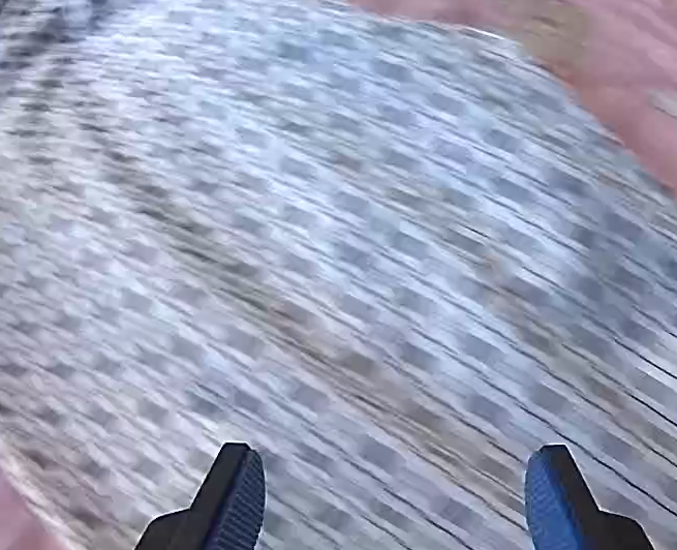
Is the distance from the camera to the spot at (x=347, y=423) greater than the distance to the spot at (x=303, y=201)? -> no
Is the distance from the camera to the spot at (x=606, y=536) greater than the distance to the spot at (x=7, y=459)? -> no
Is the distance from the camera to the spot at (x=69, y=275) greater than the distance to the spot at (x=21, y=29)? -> no
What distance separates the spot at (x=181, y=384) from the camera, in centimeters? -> about 15.1 cm
